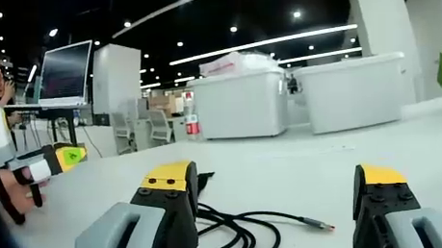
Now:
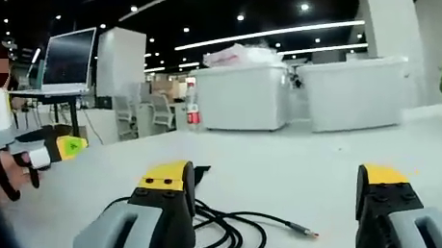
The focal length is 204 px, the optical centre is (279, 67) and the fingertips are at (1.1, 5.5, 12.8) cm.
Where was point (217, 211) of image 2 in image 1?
[225, 214]
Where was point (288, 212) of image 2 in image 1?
[299, 209]
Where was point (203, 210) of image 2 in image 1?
[211, 213]
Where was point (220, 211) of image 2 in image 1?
[228, 214]
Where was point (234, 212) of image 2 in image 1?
[244, 213]
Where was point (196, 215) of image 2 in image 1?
[203, 219]
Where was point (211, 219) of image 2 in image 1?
[220, 222]
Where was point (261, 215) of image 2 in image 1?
[272, 214]
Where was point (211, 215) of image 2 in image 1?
[219, 218]
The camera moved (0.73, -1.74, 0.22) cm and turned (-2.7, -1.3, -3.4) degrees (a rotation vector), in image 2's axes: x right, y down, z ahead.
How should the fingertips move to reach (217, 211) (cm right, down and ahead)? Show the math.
In image 1: (225, 214)
Lens distortion: too large to triangulate
Depth ≈ 19.8 cm
Right of the camera ≈ -7.8 cm
Down from the camera ≈ 18.0 cm
From the fingertips = (right, down, depth) - fingertips = (-7.8, 18.0, 19.8) - (1.1, 5.5, 12.8) = (-8.9, 12.5, 7.0) cm
If I closed now, would that point be between the fingertips? no
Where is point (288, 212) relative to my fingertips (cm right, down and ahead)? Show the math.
In image 1: (299, 209)
Lens distortion: too large to triangulate
Depth ≈ 20.7 cm
Right of the camera ≈ 1.1 cm
Down from the camera ≈ 18.1 cm
From the fingertips = (right, down, depth) - fingertips = (1.1, 18.1, 20.7) - (1.1, 5.5, 12.8) = (0.0, 12.6, 7.9) cm
If I closed now, would that point be between the fingertips? no
